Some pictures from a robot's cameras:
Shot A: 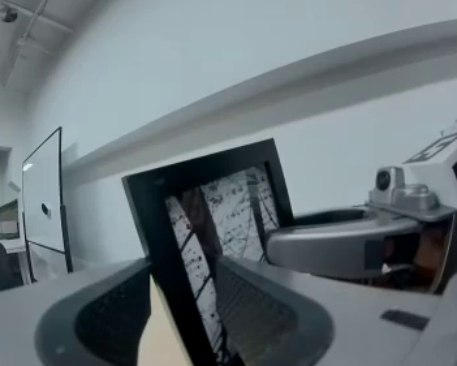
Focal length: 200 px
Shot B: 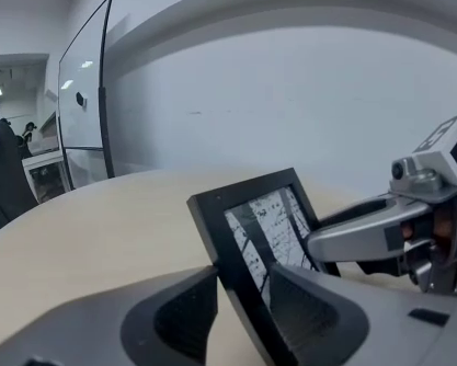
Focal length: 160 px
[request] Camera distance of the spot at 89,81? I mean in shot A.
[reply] Around 42.9 inches
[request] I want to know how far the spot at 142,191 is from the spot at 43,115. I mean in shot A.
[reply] Around 100.8 inches
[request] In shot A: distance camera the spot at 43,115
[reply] Around 59.1 inches
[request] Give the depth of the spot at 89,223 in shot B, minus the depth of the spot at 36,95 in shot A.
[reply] -54.2 inches
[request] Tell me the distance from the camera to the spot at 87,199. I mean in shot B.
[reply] Around 16.5 inches
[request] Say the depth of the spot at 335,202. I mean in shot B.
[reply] Around 15.7 inches
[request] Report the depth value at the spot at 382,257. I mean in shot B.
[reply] Around 3.1 inches
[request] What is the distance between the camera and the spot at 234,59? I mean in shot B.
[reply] Around 24.2 inches
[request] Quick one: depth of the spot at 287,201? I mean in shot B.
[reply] Around 5.2 inches
